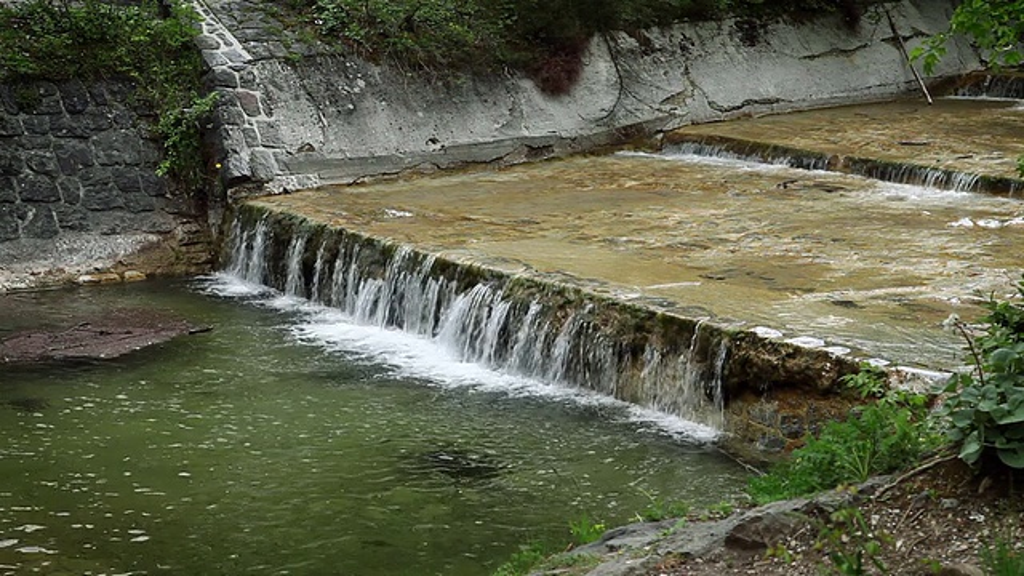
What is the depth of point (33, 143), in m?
12.41
